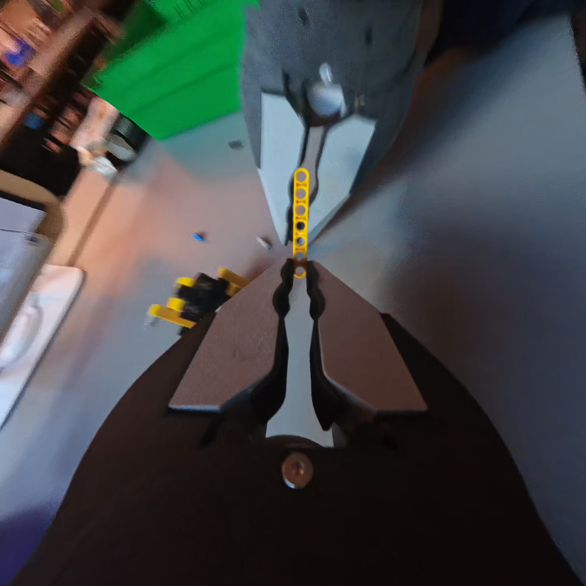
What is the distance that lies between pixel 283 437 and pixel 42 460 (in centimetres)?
27.1

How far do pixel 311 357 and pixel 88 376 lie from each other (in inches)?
10.72

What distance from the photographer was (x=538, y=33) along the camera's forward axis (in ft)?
0.609

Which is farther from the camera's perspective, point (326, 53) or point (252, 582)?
point (326, 53)

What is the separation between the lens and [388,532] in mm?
43

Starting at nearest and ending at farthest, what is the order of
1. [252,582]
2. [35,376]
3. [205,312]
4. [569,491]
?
[252,582] → [569,491] → [205,312] → [35,376]

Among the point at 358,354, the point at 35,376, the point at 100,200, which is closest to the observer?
the point at 358,354

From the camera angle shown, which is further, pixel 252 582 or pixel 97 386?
pixel 97 386

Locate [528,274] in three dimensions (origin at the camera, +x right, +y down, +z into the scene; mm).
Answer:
(129, -10, 139)

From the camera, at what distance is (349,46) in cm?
11.8

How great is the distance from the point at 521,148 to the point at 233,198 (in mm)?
247

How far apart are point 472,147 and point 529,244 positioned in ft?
0.278

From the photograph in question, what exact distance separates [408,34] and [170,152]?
1.285ft

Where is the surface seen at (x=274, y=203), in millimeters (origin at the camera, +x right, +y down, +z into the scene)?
(-12, -61, 175)

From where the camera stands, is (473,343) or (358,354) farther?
(473,343)

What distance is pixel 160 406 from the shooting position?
6.7cm

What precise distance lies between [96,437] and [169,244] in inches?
11.26

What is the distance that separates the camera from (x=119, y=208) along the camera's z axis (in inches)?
16.39

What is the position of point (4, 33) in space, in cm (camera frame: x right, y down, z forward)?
(-324.4, -293.5, 298.0)

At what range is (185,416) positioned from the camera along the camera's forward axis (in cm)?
6.5

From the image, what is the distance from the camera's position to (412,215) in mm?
182

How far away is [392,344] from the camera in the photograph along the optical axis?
8.2cm

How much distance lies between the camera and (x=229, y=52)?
0.280 meters
